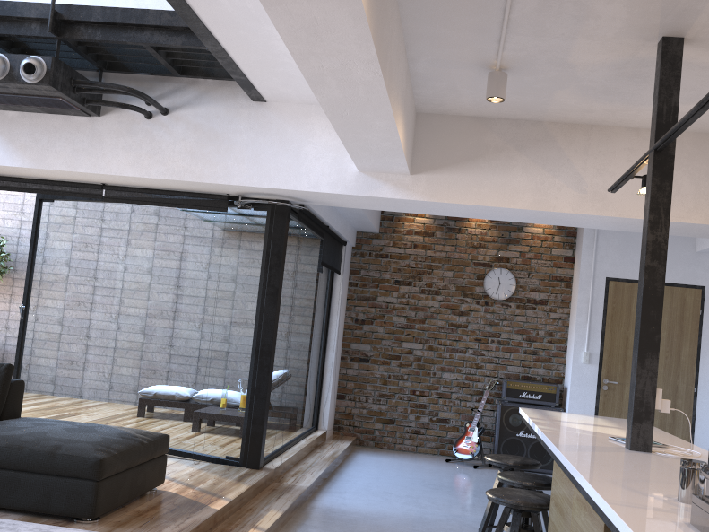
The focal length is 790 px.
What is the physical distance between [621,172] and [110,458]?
3.67 metres

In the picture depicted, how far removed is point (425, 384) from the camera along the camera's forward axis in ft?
29.3

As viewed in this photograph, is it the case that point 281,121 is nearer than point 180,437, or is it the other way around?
point 281,121

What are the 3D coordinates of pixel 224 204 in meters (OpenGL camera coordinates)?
(-1.00, 0.48, -6.14)

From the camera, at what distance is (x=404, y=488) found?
6827 mm

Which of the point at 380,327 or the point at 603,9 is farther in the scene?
the point at 380,327

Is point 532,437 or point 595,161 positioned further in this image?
point 532,437

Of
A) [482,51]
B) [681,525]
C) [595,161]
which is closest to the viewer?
[681,525]

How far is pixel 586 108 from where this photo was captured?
16.5 feet

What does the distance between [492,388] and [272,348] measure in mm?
3493

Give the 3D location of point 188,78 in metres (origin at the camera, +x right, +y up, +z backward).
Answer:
(-1.19, 1.35, -5.77)

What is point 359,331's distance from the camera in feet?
29.7

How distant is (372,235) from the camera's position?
9.14 m

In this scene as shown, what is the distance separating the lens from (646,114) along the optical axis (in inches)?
198

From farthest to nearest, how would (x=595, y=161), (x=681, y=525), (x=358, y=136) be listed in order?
(x=595, y=161), (x=358, y=136), (x=681, y=525)

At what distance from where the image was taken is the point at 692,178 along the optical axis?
17.3 ft

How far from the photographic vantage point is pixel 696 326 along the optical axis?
816 centimetres

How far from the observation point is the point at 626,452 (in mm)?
3537

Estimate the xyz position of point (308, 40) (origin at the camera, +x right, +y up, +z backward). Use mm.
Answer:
(-176, 868, -3084)

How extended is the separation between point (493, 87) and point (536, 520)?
7.56ft

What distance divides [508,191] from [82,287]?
148 inches

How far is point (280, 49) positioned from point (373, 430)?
213 inches

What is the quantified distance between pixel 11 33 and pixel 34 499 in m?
2.99
